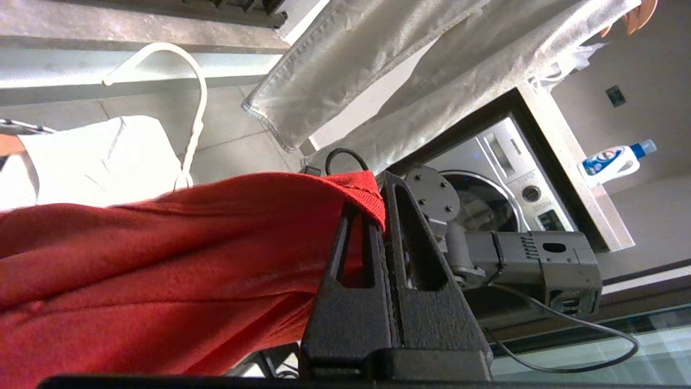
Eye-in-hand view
Between point (363, 21) and point (236, 167), the lens is nearest to point (363, 21).
Between point (532, 185) and point (45, 53), the lens is nearest to point (45, 53).
In camera coordinates, point (541, 143) has a depth of 1.26 m.
In this image, the depth of point (251, 152) is roughly 1.43 m.
